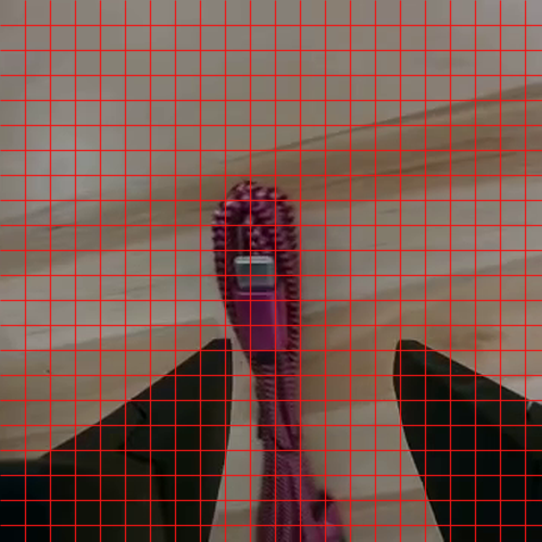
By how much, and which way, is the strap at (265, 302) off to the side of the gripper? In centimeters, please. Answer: left: 1.2cm
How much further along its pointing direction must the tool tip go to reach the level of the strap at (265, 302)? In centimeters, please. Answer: ~3.5cm
